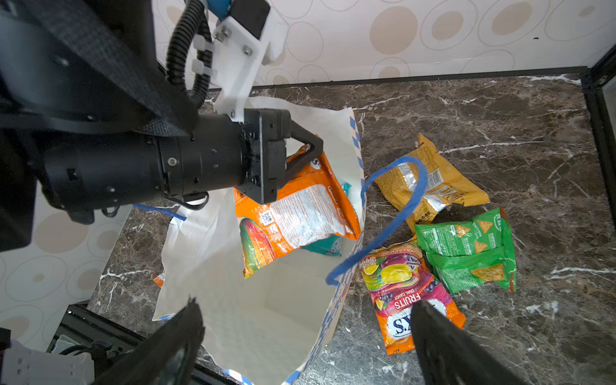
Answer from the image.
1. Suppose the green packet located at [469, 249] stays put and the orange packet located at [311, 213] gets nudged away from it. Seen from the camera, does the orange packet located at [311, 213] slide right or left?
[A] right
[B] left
B
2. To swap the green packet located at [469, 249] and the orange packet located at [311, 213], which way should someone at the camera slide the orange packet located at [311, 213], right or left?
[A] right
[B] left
A
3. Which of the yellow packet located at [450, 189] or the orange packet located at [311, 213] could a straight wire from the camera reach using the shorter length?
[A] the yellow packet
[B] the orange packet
B
